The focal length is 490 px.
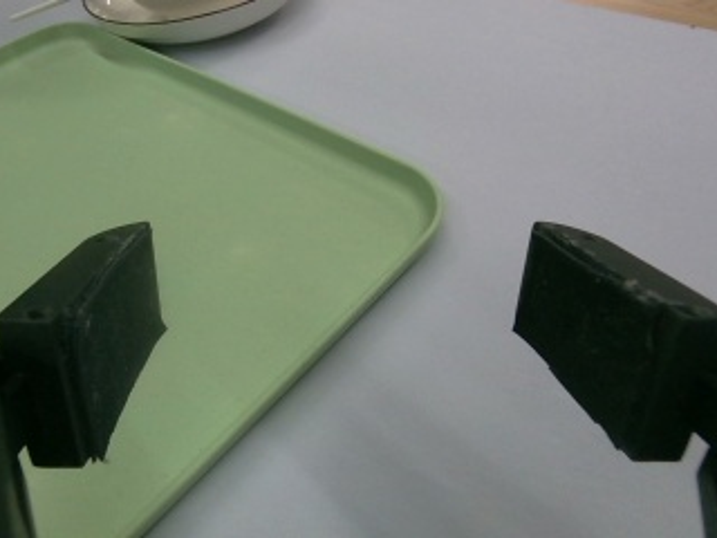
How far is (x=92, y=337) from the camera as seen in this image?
2.79 inches

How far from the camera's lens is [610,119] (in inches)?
10.63

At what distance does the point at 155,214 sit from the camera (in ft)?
0.781

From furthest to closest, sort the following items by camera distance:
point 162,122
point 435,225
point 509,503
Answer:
point 162,122 → point 435,225 → point 509,503

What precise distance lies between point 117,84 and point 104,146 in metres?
0.075

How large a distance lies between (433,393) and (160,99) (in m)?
0.257

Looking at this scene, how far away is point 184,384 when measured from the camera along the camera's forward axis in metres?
0.178

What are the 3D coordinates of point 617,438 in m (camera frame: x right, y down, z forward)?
(0.043, 0.028, 0.086)

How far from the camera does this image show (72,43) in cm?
37.2

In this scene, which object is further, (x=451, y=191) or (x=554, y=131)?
(x=554, y=131)

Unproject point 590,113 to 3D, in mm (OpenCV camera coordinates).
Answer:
(124, -84, 275)

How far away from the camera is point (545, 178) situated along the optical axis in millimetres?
244

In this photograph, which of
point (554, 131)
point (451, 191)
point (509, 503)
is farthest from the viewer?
point (554, 131)

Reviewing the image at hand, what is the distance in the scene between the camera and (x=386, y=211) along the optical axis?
0.230 m

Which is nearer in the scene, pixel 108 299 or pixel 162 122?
pixel 108 299

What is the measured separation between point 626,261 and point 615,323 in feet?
0.042

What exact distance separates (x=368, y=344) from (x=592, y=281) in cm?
11.2

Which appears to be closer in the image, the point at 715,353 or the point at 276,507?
the point at 715,353

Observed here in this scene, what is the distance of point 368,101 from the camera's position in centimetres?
29.6

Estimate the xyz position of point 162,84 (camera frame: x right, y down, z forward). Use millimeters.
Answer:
(-134, -126, 320)

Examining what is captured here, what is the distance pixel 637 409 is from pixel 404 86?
0.859 ft

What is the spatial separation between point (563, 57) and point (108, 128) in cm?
28.7

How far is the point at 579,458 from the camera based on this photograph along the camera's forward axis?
15.9cm
